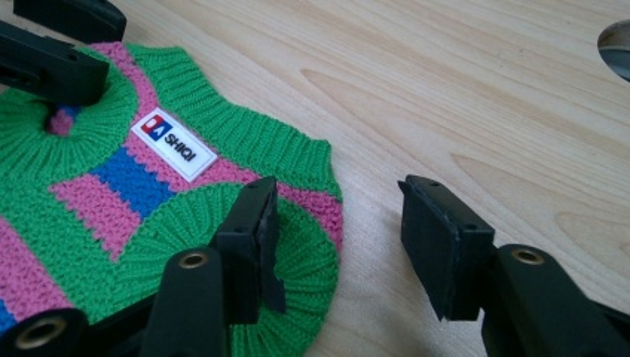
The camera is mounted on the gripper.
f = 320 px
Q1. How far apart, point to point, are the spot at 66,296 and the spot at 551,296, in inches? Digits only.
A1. 4.4

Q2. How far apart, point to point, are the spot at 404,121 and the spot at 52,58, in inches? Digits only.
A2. 5.0

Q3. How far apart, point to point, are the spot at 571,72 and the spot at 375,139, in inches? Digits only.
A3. 3.7

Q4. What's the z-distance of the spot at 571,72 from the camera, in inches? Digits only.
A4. 5.5

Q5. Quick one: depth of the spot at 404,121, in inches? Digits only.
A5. 5.3

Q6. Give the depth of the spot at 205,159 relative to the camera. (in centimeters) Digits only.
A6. 10.5

